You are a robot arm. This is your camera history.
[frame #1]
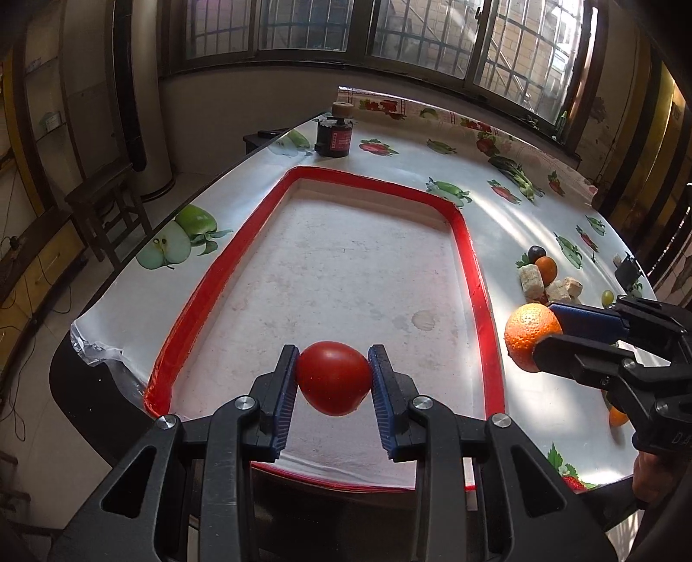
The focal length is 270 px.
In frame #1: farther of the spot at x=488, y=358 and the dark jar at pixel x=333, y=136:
the dark jar at pixel x=333, y=136
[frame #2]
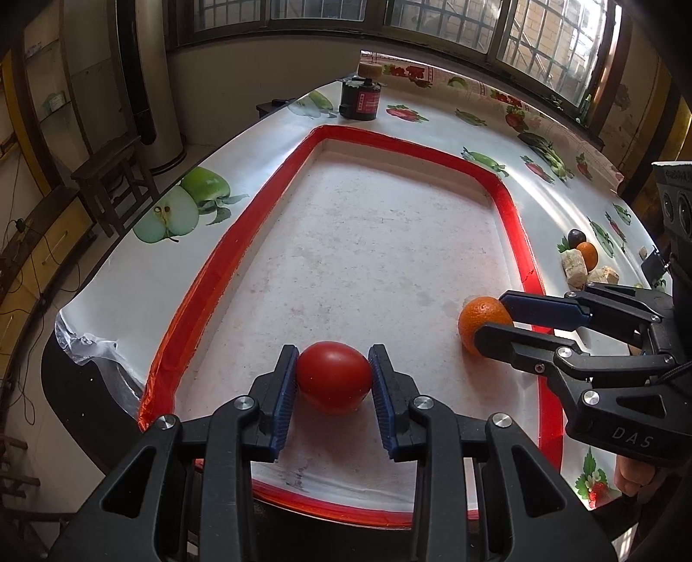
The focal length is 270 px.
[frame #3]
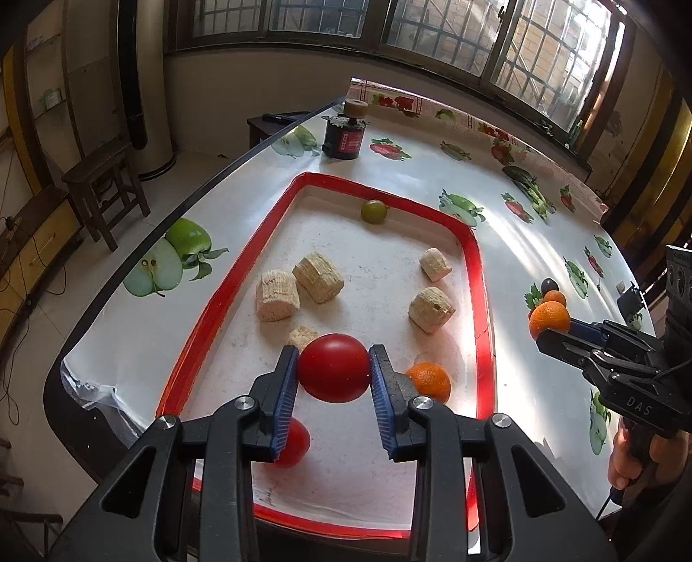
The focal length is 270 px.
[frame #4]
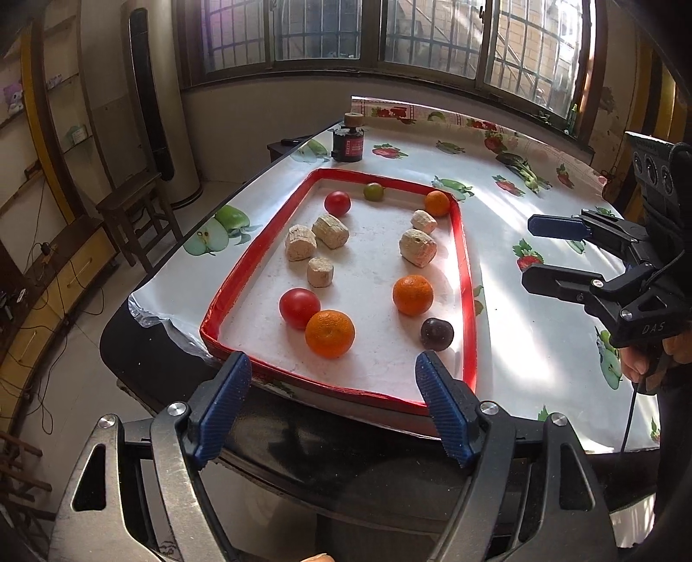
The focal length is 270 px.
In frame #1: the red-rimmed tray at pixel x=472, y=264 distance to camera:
227mm
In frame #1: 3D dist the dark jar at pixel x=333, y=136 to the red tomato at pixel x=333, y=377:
388mm
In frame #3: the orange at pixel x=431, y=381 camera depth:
152mm
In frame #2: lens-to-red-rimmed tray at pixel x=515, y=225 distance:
194mm
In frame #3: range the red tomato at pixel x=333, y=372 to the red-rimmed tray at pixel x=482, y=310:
169mm
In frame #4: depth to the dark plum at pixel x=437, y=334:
194mm
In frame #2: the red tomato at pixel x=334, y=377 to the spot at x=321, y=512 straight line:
55mm
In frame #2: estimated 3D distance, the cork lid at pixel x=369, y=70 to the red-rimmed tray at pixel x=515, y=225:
282mm
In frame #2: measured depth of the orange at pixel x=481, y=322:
125mm
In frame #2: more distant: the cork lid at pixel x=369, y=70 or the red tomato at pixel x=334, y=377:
the cork lid
